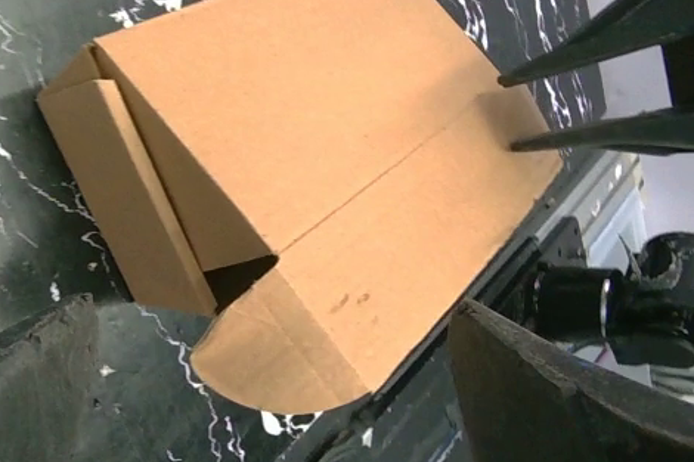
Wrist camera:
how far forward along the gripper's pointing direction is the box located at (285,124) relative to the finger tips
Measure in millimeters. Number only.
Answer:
88
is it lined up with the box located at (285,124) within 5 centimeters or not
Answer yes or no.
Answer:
yes
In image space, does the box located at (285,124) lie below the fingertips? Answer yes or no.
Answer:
no
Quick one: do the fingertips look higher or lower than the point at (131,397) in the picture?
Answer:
higher
